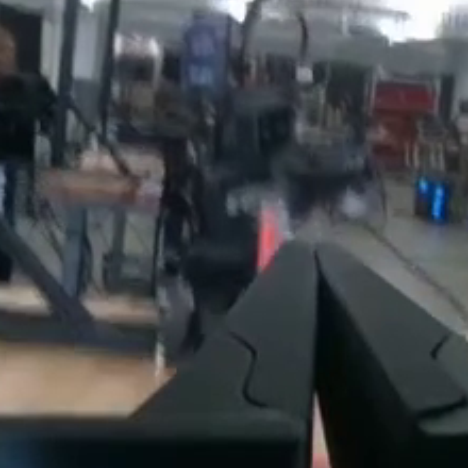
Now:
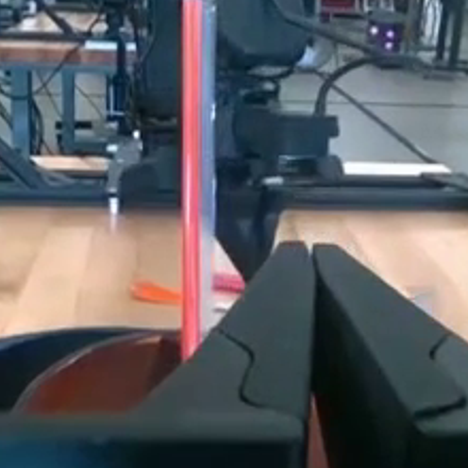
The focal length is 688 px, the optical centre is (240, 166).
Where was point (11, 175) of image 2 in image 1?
[61, 319]
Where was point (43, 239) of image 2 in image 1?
[85, 387]
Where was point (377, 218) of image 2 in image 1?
hidden
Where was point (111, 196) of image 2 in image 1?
[156, 349]
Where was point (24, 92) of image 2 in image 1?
[78, 227]
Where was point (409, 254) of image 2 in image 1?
hidden
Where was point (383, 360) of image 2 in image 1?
on the gripper
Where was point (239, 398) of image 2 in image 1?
on the gripper
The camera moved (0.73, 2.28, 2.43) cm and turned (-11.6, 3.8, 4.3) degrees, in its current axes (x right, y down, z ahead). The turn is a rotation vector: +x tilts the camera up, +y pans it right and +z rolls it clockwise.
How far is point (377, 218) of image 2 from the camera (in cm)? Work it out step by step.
In image 1: hidden, so can't triangulate
Estimated depth ≈ 76.9 cm
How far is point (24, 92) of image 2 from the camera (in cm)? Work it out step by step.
In image 1: (78, 227)
Lens distortion: small
Corrected for the turn = (78, 227) rotated by (11.6, -3.8, -4.3) degrees = (29, 101)
Shift in y = 101 - 92 = 9 px, too small to triangulate
Estimated depth ≈ 184.5 cm
